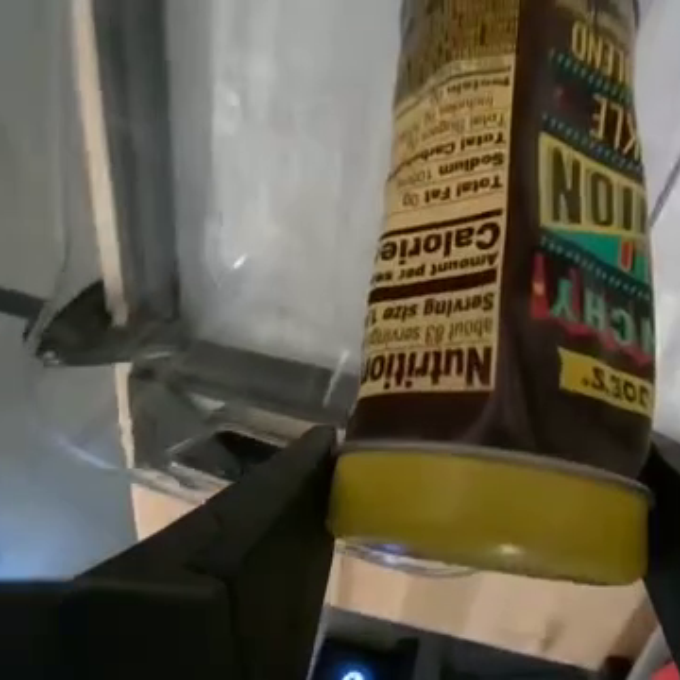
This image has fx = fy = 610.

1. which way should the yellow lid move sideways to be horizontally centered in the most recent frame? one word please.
left
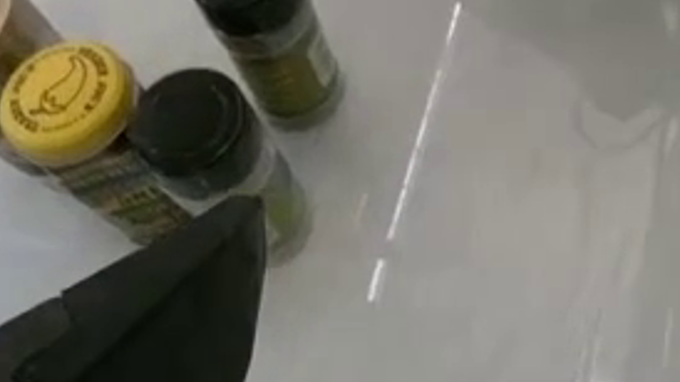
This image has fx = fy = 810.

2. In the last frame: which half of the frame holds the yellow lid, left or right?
left
